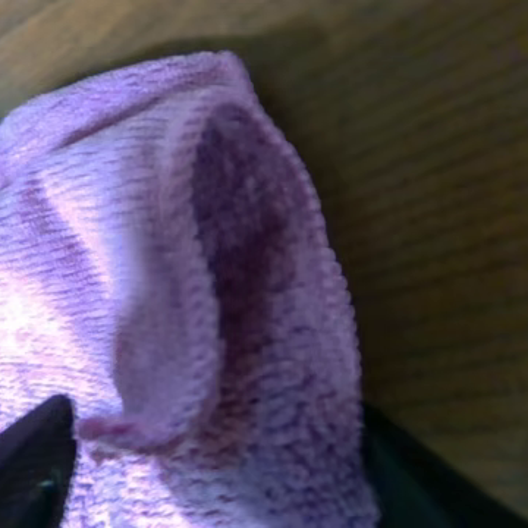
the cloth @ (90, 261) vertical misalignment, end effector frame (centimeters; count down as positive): -3.0
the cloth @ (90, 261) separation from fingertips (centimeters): 4.3
